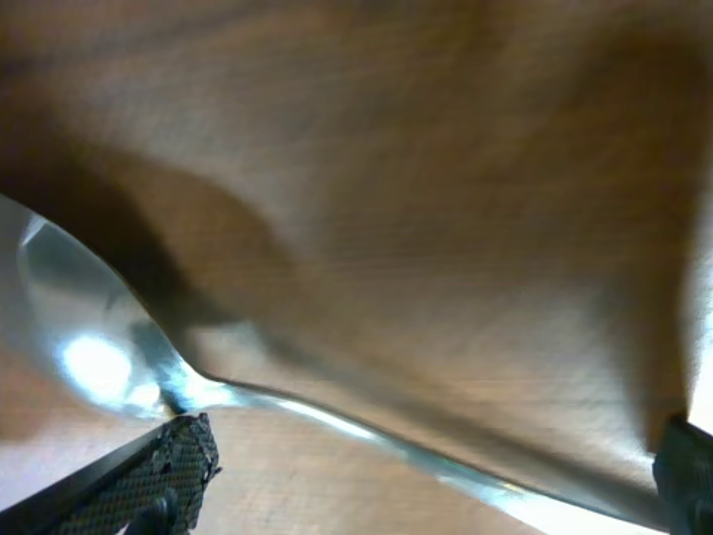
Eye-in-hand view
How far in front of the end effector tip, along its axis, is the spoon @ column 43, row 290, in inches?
about 0.5 inches

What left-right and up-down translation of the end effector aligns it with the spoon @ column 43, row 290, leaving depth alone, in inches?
left: 3.0 inches; up: 1.1 inches

